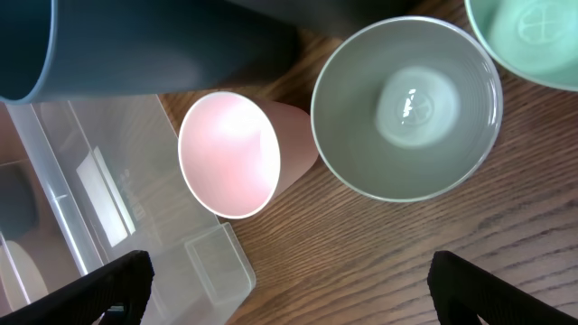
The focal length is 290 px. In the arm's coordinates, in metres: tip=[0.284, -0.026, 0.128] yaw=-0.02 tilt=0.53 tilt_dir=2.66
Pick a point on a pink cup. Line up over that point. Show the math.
Pink cup: pixel (247, 149)
Where the gripper would land: (374, 176)
Error right in the image ≈ -0.089 m
Error up in the image ≈ 0.017 m
Image right, in the arm's axes = (cos(yaw), sin(yaw)) = (cos(-0.02), sin(-0.02)) = (1.000, -0.020)
Image up, in the arm's axes = (-sin(yaw), cos(yaw)) = (0.020, 1.000)
Move = error right × image right + error up × image up = -0.089 × (1.000, -0.020) + 0.017 × (0.020, 1.000) = (-0.089, 0.019) m
New position = tip + move = (0.284, -0.026) + (-0.089, 0.019) = (0.195, -0.007) m
Distance to move = √((-0.089)² + 0.019²) = 0.091 m
Lined up before moving (within 0.02 m)? 0.091 ≥ 0.02, so no
